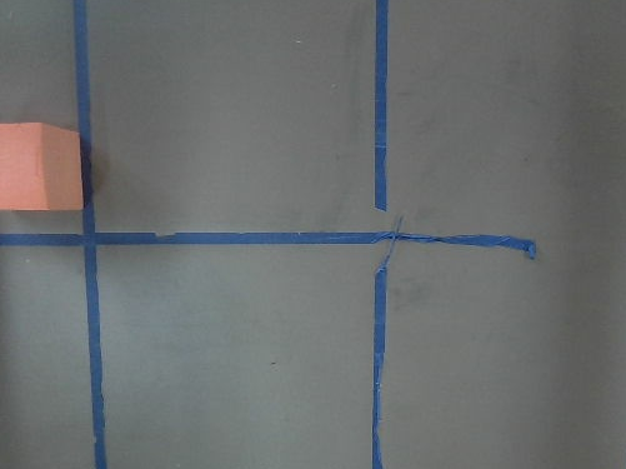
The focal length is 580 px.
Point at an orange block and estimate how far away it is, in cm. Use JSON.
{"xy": [24, 164], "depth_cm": 41.7}
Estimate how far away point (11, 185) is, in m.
0.42
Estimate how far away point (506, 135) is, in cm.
49.3
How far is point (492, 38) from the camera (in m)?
0.48
